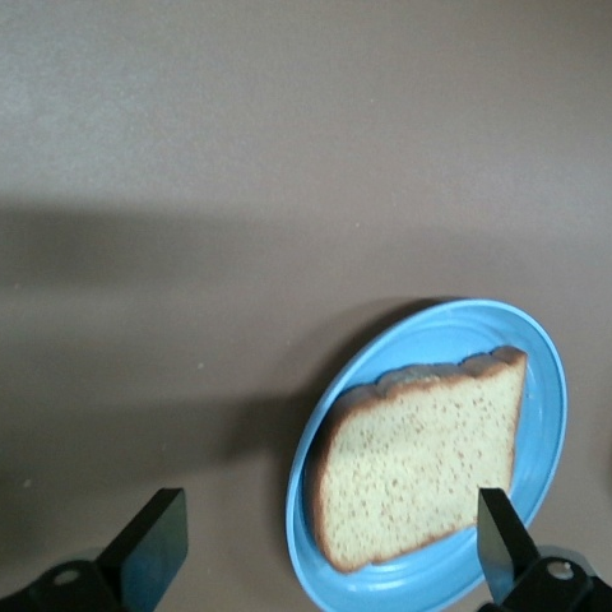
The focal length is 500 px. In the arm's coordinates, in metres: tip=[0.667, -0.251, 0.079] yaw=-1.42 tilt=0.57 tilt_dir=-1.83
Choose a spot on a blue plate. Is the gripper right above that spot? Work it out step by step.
Blue plate: pixel (425, 580)
Going straight down, the gripper lands at: (248, 395)
Error right in the image ≈ 0.096 m
Error up in the image ≈ -0.150 m
Image right, in the arm's axes = (cos(yaw), sin(yaw)) = (cos(-1.42), sin(-1.42)) = (0.150, -0.989)
Image up, in the arm's axes = (-sin(yaw), cos(yaw)) = (0.989, 0.150)
Move = error right × image right + error up × image up = 0.096 × (0.150, -0.989) + (-0.150) × (0.989, 0.150) = (-0.134, -0.117) m
Goal = tip + move = (0.667, -0.251) + (-0.134, -0.117) = (0.533, -0.368) m
Length of the move = √((-0.134)² + (-0.117)²) = 0.178 m
Lined up (within 0.02 m)? 0.178 ≥ 0.02, so no
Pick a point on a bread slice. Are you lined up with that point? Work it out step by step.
Bread slice: pixel (407, 445)
Going straight down, the gripper lands at: (248, 395)
Error right in the image ≈ 0.077 m
Error up in the image ≈ -0.041 m
Image right, in the arm's axes = (cos(yaw), sin(yaw)) = (cos(-1.42), sin(-1.42)) = (0.150, -0.989)
Image up, in the arm's axes = (-sin(yaw), cos(yaw)) = (0.989, 0.150)
Move = error right × image right + error up × image up = 0.077 × (0.150, -0.989) + (-0.041) × (0.989, 0.150) = (-0.029, -0.082) m
Goal = tip + move = (0.667, -0.251) + (-0.029, -0.082) = (0.638, -0.333) m
Length of the move = √((-0.029)² + (-0.082)²) = 0.087 m
Lined up (within 0.02 m)? 0.087 ≥ 0.02, so no
